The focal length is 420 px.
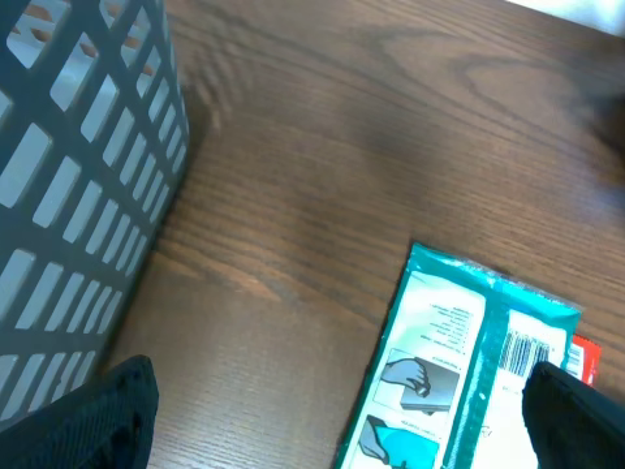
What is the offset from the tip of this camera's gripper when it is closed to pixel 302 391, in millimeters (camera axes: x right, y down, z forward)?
(-13, 76, 202)

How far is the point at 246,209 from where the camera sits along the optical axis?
0.33 meters

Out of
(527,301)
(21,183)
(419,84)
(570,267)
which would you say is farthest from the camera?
(419,84)

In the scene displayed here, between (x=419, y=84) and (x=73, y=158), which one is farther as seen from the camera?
(x=419, y=84)

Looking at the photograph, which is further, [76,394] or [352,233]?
[352,233]

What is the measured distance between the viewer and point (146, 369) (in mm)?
95

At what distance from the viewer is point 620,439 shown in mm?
61

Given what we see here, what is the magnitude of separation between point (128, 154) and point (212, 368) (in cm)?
16.1

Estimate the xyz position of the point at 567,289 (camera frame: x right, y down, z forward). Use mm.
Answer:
(206, 45, 326)

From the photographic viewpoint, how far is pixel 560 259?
333mm

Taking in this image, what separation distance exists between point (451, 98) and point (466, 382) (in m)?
0.24

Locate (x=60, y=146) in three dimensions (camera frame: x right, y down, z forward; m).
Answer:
(-0.086, -0.030, 0.152)

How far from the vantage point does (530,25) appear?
40.4 cm

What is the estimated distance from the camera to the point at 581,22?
16.12 inches

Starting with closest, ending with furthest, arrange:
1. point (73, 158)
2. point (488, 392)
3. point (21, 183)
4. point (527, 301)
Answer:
point (21, 183) < point (73, 158) < point (488, 392) < point (527, 301)

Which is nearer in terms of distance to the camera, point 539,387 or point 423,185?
point 539,387

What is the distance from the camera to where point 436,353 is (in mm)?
291

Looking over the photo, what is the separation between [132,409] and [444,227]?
29.0cm

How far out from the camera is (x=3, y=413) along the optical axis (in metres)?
0.17

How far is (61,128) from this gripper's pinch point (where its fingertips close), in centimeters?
12.8

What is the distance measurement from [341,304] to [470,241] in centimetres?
11.7

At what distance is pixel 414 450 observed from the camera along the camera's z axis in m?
0.27

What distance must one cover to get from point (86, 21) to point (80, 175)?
0.06 m

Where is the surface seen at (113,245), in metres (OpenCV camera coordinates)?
(-0.100, 0.006, 0.222)

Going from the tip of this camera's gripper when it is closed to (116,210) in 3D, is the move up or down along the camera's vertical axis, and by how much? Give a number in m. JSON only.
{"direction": "up", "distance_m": 0.046}

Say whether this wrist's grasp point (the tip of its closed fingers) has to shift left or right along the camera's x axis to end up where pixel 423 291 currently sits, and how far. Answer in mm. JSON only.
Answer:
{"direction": "right", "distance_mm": 76}

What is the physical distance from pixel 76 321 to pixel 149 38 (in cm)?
13.5
